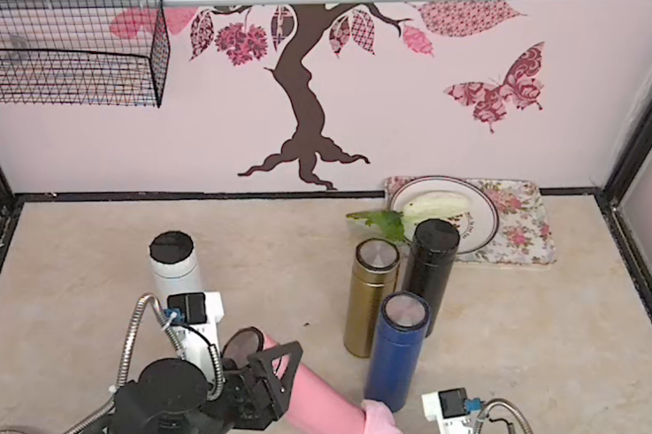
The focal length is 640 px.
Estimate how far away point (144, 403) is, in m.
0.501
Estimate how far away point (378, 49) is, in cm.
106.5
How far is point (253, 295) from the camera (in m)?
1.090
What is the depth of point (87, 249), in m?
1.160
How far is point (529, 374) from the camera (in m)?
0.991
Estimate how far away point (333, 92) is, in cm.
111.9
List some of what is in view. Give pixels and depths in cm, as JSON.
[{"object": "gold thermos", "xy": [377, 263], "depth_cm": 85.9}, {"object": "white round plate", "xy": [452, 199], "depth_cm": 116.8}, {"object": "floral rectangular tray", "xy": [525, 236], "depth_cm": 117.5}, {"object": "toy napa cabbage", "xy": [419, 207], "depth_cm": 115.5}]
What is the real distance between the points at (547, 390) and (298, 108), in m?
0.627
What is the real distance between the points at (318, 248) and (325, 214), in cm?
8.3
